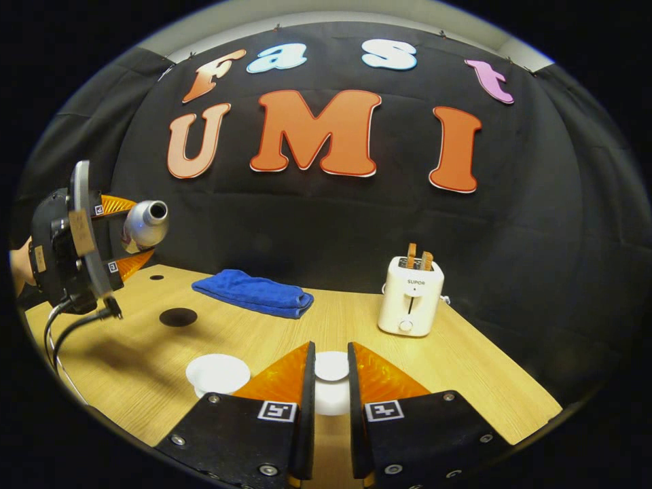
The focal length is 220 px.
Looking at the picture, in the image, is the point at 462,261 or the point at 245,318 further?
the point at 462,261

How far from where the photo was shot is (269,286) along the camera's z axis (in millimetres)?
627

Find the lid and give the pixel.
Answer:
[333, 367]

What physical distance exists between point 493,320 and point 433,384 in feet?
1.581

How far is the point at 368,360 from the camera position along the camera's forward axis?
0.375ft

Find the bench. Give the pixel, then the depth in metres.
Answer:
(476,367), 0.270 metres

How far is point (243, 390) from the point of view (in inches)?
3.11

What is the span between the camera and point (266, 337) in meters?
0.400

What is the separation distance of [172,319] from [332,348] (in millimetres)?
379

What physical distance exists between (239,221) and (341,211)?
335 millimetres

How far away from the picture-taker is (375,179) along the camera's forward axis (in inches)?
22.30

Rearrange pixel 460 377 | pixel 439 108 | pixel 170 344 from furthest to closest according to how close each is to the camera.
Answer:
pixel 439 108 > pixel 170 344 > pixel 460 377

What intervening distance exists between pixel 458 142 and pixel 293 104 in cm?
50.6

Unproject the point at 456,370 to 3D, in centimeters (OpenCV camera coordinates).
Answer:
(23.5, 25.5, 27.4)

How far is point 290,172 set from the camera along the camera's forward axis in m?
0.603

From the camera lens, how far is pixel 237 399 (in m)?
0.065

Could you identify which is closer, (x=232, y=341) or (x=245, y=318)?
(x=232, y=341)

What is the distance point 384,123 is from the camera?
0.509 metres

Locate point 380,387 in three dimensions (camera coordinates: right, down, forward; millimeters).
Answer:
(27, 81, 84)
